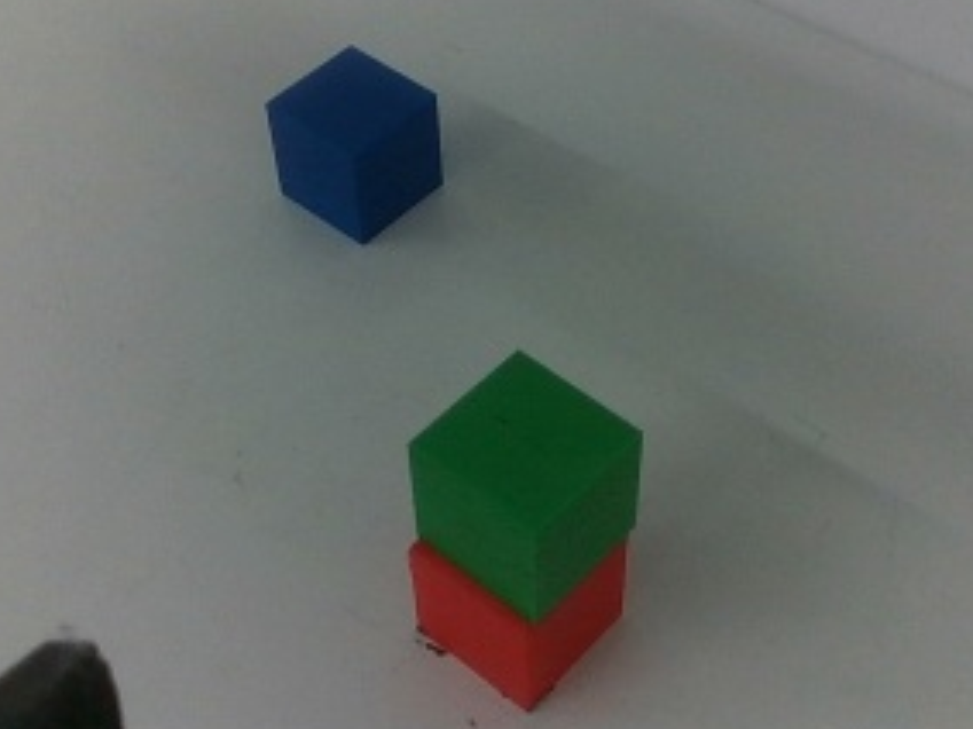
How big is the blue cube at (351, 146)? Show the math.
Physical size ≈ 7.6 cm
Edges: (286, 195), (427, 90)
Size in pixels = √((427 - 286)² + (195 - 90)²) = 176 px
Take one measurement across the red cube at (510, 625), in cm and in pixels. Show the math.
Physical size ≈ 6.2 cm
Edges: (421, 625), (606, 625)
Size in pixels = 606 - 421 = 185 px
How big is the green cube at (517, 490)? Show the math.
Physical size ≈ 6.7 cm
Edges: (450, 558), (600, 408)
Size in pixels = √((600 - 450)² + (558 - 408)²) = 212 px
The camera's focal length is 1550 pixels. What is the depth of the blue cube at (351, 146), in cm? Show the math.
Depth = focal length · physical size / size in pixels = 1550 · 7.6 / 176 = 66.9 cm
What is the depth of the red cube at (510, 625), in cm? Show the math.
Depth = focal length · physical size / size in pixels = 1550 · 6.2 / 185 = 51.9 cm
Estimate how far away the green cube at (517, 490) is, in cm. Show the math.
Depth = focal length · physical size / size in pixels = 1550 · 6.7 / 212 = 49.0 cm
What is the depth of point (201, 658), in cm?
52.3
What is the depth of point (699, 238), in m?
0.647
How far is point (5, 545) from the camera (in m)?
0.553
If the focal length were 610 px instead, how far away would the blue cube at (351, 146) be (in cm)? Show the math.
Depth = focal length · physical size / size in pixels = 610 · 7.6 / 176 = 26.3 cm
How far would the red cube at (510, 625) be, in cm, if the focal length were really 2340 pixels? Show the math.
Depth = focal length · physical size / size in pixels = 2340 · 6.2 / 185 = 78.4 cm
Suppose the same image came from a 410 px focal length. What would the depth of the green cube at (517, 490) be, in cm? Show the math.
Depth = focal length · physical size / size in pixels = 410 · 6.7 / 212 = 13.0 cm
